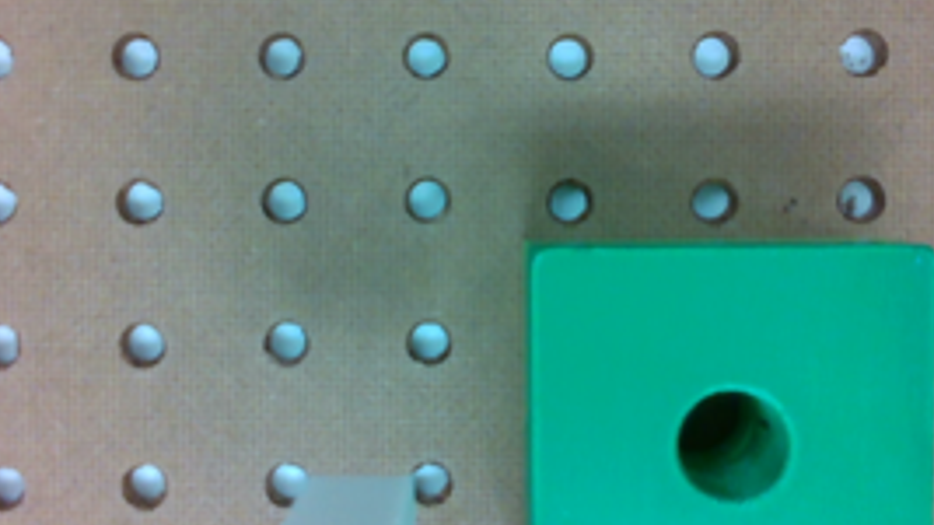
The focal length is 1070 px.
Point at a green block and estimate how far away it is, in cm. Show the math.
Location: (704, 491)
Edge pixels: (529, 444), (932, 444)
Span in the image = 932 − 529 = 403 px
Real span ≈ 5.9 cm
Depth = focal length × real span ÷ span in the image = 1070 × 5.9 ÷ 403 = 15.7 cm
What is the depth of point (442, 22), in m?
0.187
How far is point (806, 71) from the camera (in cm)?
18.7
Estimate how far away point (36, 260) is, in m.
0.190
